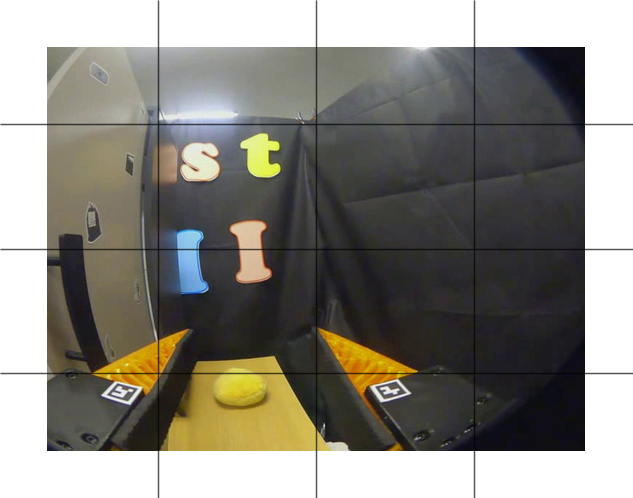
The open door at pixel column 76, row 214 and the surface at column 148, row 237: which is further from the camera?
surface at column 148, row 237

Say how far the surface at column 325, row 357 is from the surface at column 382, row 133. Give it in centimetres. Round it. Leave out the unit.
74

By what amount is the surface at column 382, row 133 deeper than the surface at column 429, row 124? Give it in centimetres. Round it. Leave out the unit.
14

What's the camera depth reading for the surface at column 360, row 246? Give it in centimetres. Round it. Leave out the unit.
75

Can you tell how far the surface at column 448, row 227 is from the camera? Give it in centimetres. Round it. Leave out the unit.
51

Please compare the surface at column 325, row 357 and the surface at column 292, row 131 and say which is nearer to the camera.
surface at column 325, row 357

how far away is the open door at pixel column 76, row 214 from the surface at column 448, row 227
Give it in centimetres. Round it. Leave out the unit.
68

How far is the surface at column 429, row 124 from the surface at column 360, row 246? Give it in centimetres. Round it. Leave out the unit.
48

